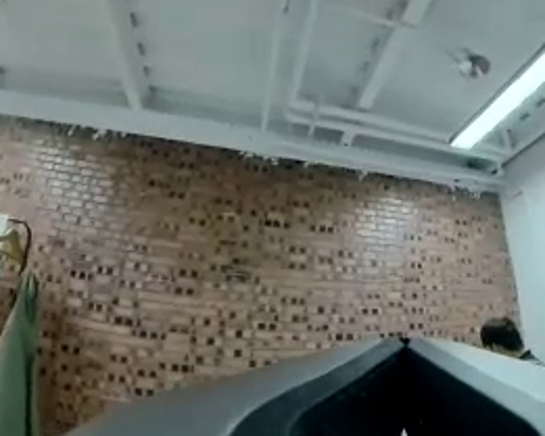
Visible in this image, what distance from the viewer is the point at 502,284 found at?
219.3cm

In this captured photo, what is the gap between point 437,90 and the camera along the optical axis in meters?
1.997

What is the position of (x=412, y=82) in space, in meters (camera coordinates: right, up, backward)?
(0.960, 1.003, -1.996)

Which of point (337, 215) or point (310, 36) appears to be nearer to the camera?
point (310, 36)

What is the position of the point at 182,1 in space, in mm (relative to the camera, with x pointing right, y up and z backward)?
(-644, 1295, -1798)

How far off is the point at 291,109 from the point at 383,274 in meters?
1.379

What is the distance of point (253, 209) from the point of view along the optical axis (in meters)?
2.339

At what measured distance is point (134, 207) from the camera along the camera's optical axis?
2.298 metres

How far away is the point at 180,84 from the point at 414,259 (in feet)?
7.584

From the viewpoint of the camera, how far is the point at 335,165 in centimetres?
250.6

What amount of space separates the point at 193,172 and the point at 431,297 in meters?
2.013

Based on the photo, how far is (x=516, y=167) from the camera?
7.384ft

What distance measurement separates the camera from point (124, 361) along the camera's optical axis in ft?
6.441

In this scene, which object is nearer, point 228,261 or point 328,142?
point 228,261

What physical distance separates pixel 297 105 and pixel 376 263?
1.281 meters

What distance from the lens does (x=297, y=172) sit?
97.05 inches

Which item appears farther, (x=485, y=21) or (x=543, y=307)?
(x=543, y=307)

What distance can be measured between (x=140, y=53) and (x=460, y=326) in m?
3.180

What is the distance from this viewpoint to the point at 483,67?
1328 millimetres

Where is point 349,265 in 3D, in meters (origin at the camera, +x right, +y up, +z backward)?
(0.538, -0.353, -2.228)

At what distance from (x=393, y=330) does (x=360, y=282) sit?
0.424 metres
